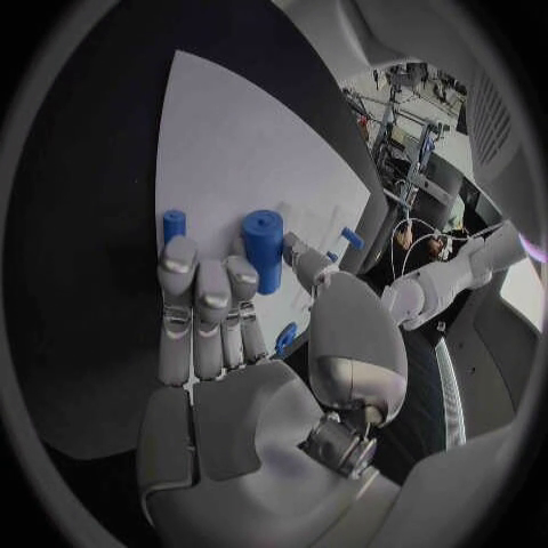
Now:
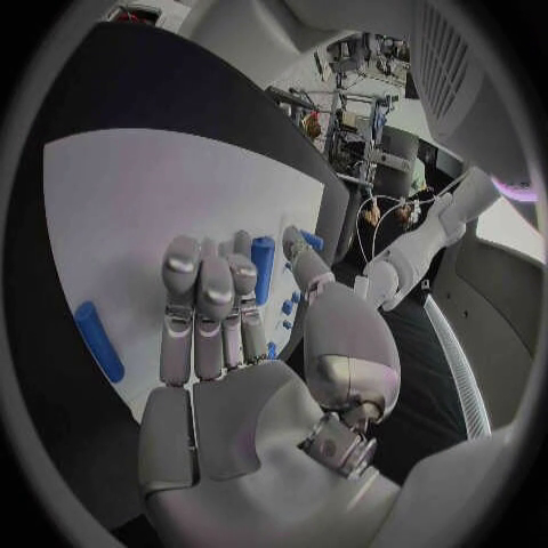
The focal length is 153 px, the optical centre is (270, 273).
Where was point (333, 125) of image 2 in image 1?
[382, 136]
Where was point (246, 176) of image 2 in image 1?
[316, 158]
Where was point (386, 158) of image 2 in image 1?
[428, 185]
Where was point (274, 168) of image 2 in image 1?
[337, 160]
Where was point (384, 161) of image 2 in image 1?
[426, 188]
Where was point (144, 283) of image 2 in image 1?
[219, 214]
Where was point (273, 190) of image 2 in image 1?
[332, 178]
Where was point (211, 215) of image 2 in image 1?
[286, 179]
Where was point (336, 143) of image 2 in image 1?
[382, 155]
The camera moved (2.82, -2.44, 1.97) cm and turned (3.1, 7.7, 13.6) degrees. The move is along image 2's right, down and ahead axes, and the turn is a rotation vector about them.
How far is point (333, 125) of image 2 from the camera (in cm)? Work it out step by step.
In image 1: (382, 136)
Lens distortion: too large to triangulate
Depth ≈ 87.7 cm
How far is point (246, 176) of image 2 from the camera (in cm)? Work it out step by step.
In image 1: (316, 158)
Lens distortion: too large to triangulate
Depth ≈ 13.0 cm
